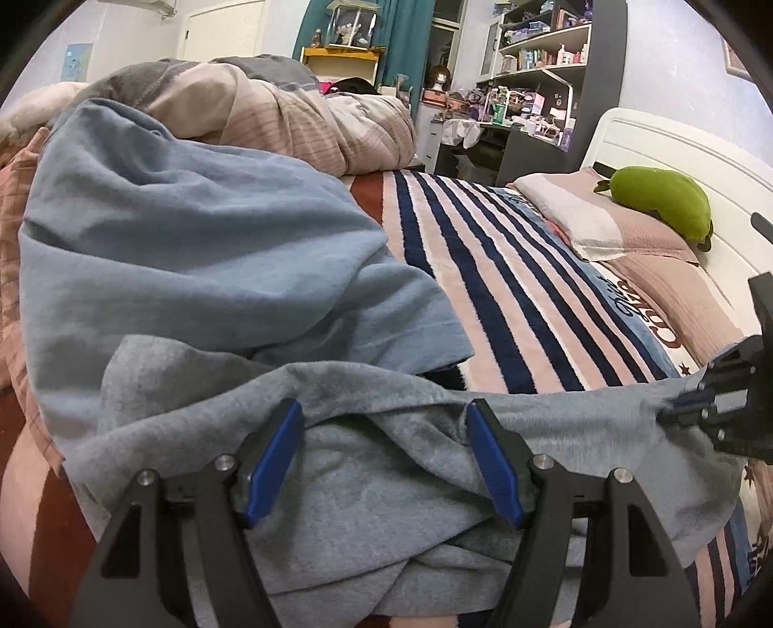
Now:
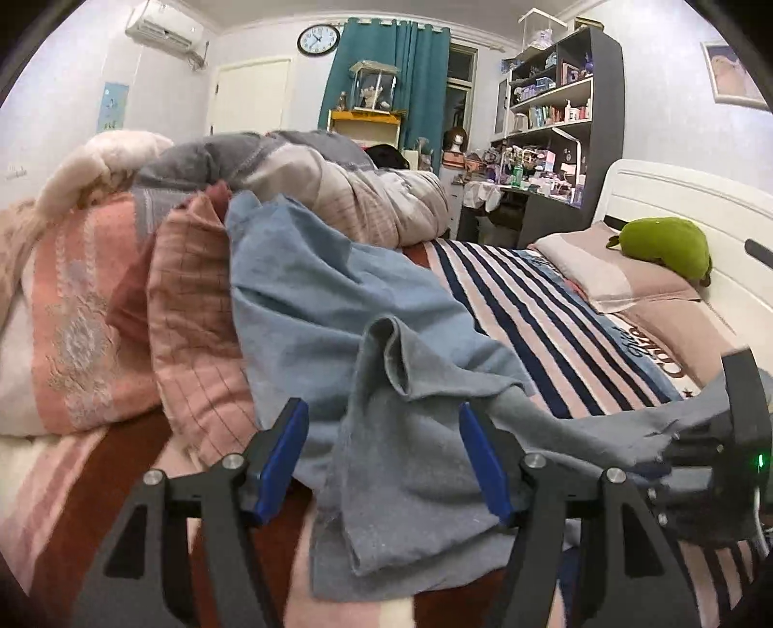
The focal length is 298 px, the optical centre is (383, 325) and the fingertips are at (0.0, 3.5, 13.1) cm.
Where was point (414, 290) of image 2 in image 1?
[271, 192]
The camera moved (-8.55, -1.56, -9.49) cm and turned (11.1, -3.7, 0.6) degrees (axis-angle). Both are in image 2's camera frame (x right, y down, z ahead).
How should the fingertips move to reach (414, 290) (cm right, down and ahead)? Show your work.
In image 1: (271, 192)
Lens distortion: too large to triangulate
Estimated depth ~ 26.2 cm
Right of the camera = (x - centre x) * depth / focal length = (414 - 383) * 26.2 / 298 = 2.7 cm
Down from the camera = (y - centre y) * depth / focal length = (290 - 325) * 26.2 / 298 = -3.1 cm
Offset = (right, down, depth) - fingertips = (2.7, -3.1, 26.2) - (0.0, 3.5, 13.1) = (2.7, -6.6, 13.1) cm
Would closing now pinch that exact spot? no
